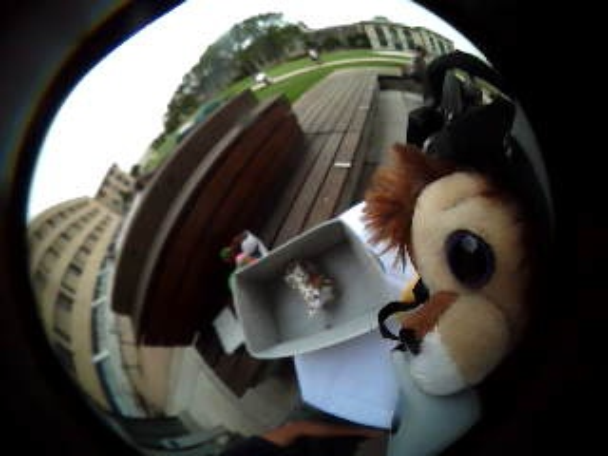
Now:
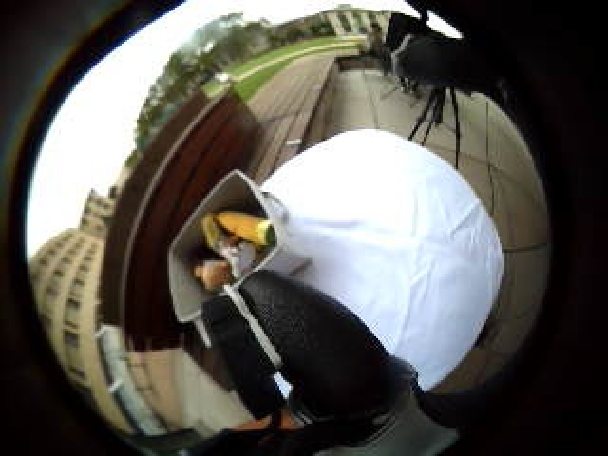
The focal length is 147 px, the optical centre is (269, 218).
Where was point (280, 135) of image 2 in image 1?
[327, 153]
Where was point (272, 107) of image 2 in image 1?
[317, 120]
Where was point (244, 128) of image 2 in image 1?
[290, 138]
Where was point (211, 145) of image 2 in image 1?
[259, 150]
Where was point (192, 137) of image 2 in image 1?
[241, 139]
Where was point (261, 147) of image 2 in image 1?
[306, 161]
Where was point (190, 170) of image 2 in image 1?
[236, 173]
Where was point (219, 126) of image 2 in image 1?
[268, 132]
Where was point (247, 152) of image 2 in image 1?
[292, 164]
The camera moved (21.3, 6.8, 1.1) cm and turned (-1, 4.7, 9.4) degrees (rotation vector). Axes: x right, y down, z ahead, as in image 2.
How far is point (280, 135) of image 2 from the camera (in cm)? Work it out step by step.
In image 1: (327, 153)
Lens distortion: too large to triangulate
Depth by eye ≈ 114.9 cm
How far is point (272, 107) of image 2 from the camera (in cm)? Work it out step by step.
In image 1: (317, 120)
Lens distortion: too large to triangulate
Depth by eye ≈ 155.3 cm
